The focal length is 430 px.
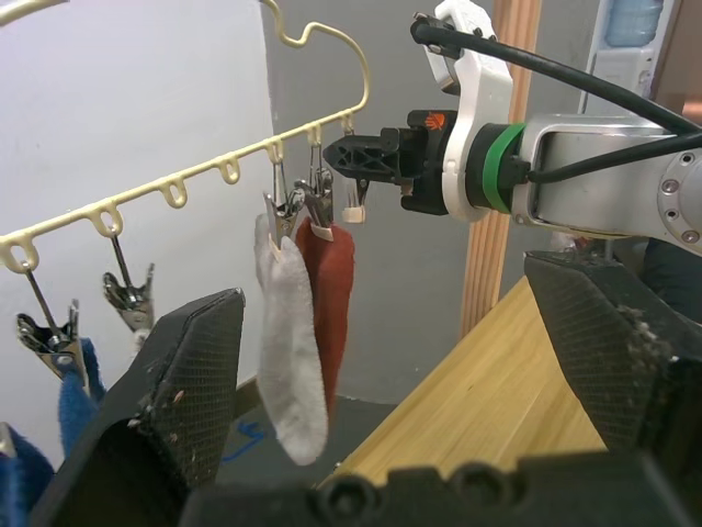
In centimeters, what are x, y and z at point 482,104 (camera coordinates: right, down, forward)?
(6.5, -7.9, 21.9)

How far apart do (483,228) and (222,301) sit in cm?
44.4

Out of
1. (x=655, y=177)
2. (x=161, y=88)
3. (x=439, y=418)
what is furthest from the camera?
(x=161, y=88)

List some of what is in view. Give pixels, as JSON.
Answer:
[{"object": "soft grey sock", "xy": [290, 346]}, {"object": "rust-red sock", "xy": [326, 290]}]

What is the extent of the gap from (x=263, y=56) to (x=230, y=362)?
106.8cm

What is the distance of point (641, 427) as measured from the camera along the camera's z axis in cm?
6.7

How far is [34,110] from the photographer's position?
0.722 metres

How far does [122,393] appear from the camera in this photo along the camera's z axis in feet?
0.214

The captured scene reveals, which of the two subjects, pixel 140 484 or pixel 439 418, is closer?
pixel 140 484

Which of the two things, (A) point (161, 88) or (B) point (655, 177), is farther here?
(A) point (161, 88)

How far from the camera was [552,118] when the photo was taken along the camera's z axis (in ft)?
0.646

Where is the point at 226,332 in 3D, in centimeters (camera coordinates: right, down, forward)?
(-2.8, 1.5, 9.5)

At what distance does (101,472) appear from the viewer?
0.060 m

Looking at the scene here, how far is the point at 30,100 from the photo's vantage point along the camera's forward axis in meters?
0.715

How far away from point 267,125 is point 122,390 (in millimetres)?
1100

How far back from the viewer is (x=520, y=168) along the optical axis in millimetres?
202

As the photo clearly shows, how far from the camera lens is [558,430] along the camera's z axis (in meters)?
0.381

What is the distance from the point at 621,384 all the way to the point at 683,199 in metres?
0.135
